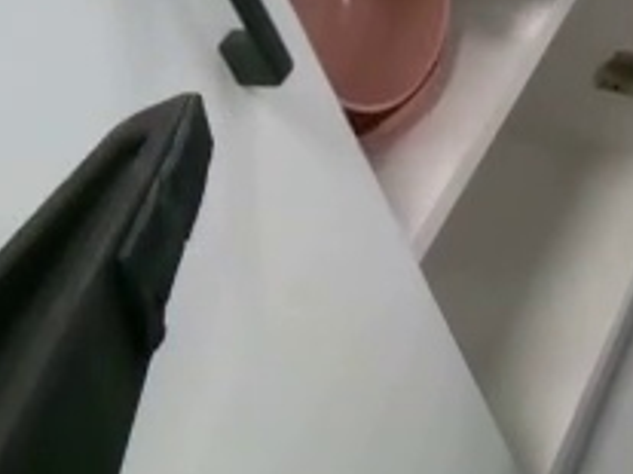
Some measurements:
Q1. How far into the scene is the point at x=499, y=62, counting from the camera (inches)? Roughly is fine. Just the number.
A1. 25

Q2. Looking at this photo, is the point at x=603, y=151 farther from the camera than the point at x=307, y=451?
A2. Yes.

Q3. depth from camera for the point at x=181, y=53
(Unit: inches) Roughly is fine. Just the number.
A3. 14

Q4. Depth to the point at x=288, y=50, please. (Unit: inches) Roughly is fine. Just the number.
A4. 16

Q5. Between the point at x=499, y=62 and the point at x=288, y=50, how far is it (inches)? Roughly is fine. Just the number.
A5. 10

Q6. What distance separates the point at x=307, y=451 from the point at x=322, y=264 (inches)? Roughly is fine. Just the number.
A6. 3

Q7. Estimate depth: the point at x=230, y=460. (Unit: inches) Roughly is fine. Just the number.
A7. 16

Q8. What's the distance to the point at x=322, y=264 from the camera position (inches)? Roughly is fine. Just the number.
A8. 17

